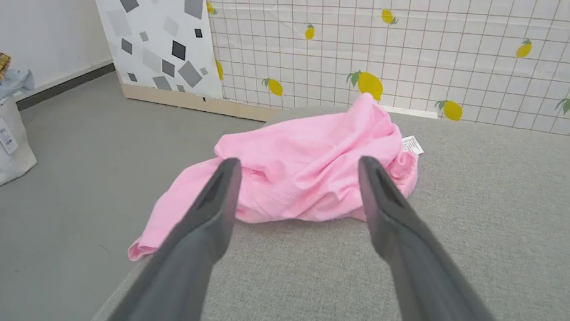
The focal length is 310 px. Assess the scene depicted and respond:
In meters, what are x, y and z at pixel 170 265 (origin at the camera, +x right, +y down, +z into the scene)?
(-0.026, 0.023, 0.069)

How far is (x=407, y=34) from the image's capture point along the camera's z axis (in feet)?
2.80

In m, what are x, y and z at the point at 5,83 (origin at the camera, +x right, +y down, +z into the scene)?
(-0.896, -0.245, 0.940)

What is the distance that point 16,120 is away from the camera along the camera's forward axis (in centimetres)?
98.7

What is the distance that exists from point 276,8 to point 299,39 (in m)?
0.12

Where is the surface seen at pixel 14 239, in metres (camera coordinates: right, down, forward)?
(-0.734, 0.215, 0.815)

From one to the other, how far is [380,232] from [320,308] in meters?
0.18

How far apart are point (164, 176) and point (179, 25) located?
563mm

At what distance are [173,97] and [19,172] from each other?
611mm

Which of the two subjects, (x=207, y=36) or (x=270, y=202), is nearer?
(x=270, y=202)

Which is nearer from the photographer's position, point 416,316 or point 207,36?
point 416,316

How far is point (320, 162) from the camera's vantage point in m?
0.28

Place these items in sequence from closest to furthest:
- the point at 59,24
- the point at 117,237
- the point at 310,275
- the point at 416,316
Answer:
the point at 416,316
the point at 310,275
the point at 117,237
the point at 59,24

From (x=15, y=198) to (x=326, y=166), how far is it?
1.12 metres

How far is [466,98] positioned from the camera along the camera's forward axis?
35.11 inches

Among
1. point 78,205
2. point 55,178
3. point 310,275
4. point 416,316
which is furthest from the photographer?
point 55,178

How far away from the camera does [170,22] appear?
1.12 metres

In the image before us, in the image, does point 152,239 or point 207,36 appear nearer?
point 152,239

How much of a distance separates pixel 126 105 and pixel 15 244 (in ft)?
2.67

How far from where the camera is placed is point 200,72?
1.20 metres

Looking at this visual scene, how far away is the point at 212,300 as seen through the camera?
25.5 centimetres

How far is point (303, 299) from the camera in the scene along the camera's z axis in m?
0.25

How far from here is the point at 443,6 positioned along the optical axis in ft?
2.56
